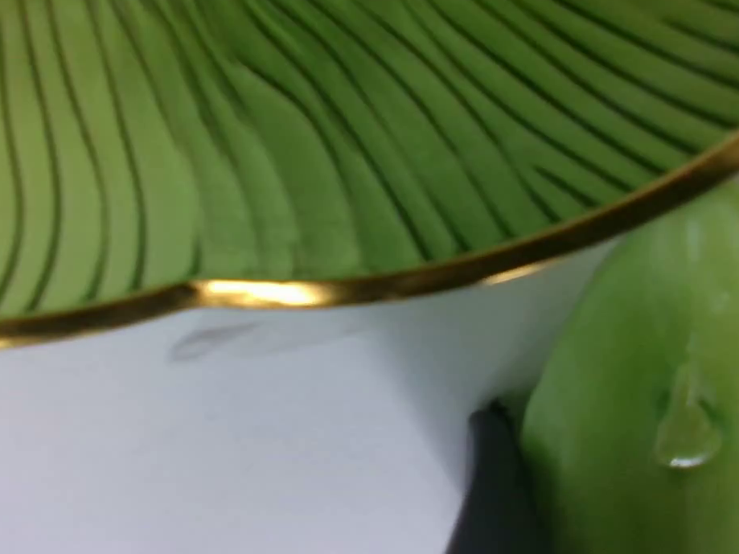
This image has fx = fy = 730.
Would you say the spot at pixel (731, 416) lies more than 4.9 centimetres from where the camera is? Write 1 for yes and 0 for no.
1
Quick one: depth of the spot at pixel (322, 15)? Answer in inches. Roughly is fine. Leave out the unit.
4
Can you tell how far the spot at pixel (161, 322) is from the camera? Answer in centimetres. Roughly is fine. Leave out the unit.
12
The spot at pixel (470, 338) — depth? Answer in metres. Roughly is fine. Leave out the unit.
0.12
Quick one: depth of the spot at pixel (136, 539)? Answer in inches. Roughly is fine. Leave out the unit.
5
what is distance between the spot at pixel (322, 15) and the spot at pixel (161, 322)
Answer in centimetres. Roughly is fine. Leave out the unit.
5
